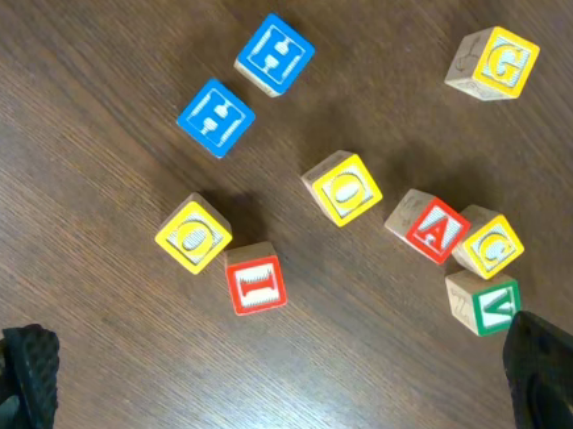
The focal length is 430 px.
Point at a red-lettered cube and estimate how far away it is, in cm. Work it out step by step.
Position in the image: (423, 221)
Endpoints: (399, 204), (456, 245)
Size in the image = sqrt((456 - 399)^2 + (245 - 204)^2) = 70 px
True size: about 4.0 cm
Depth = focal length * true size / size in the image = 430 * 4.0 / 70 = 24.6 cm
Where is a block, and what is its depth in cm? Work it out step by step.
Position in the image: (195, 233)
Endpoints: (172, 256), (216, 212)
Size in the image = sqrt((216 - 172)^2 + (256 - 212)^2) = 62 px
True size: about 3.3 cm
Depth = focal length * true size / size in the image = 430 * 3.3 / 62 = 22.9 cm
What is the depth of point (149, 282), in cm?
26.1
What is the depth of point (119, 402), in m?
0.272
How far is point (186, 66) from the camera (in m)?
0.244
